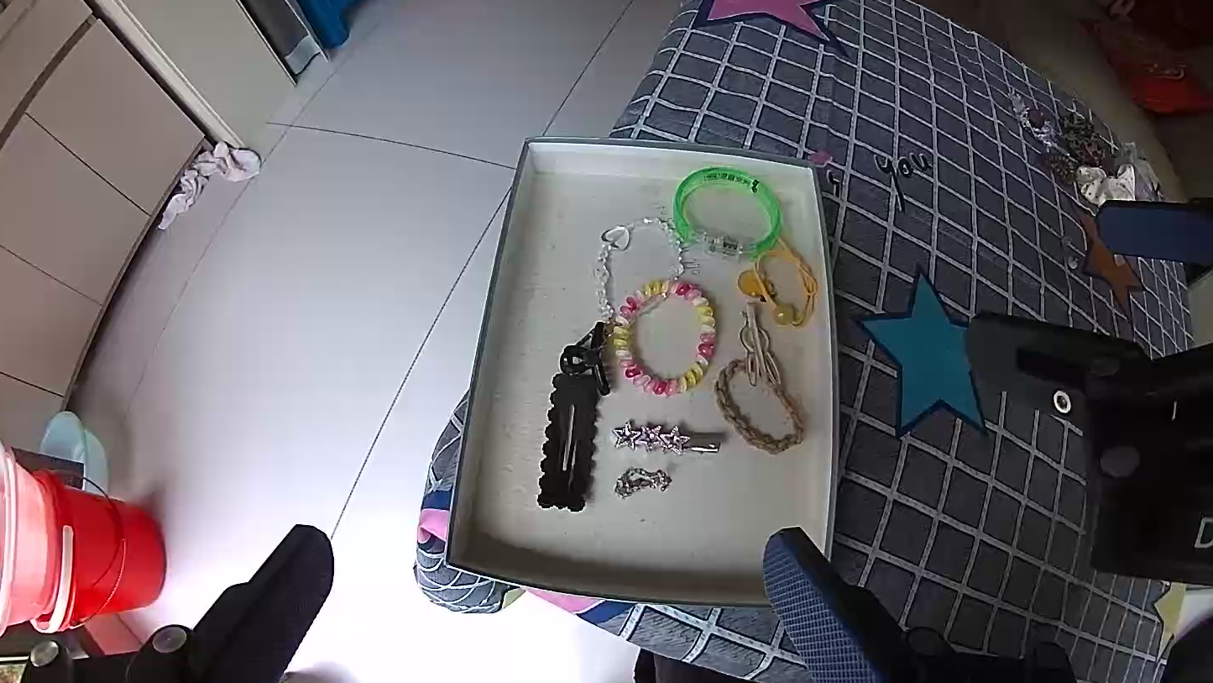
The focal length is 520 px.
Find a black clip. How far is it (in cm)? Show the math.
Location: (567, 446)
Endpoints: (561, 509), (588, 331)
Span in the image = sqrt((588 - 561)^2 + (509 - 331)^2) = 180 px
True span: about 10.8 cm
Distance from the camera = focal length * true span / span in the image = 520 * 10.8 / 180 = 31.2 cm
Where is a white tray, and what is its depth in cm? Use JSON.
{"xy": [509, 345], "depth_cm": 32.7}
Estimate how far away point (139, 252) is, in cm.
115.2
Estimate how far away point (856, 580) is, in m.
0.26
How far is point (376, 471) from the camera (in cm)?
90.0
